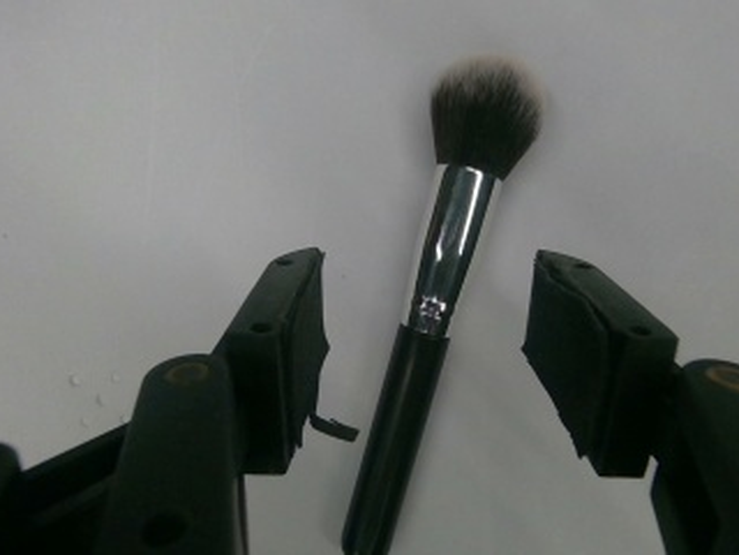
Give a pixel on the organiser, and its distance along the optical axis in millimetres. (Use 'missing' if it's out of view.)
missing
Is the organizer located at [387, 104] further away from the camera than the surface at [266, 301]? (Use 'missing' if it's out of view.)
missing
Locate the brush with one point. (Use 'missing' if it's out of view.)
[451, 232]
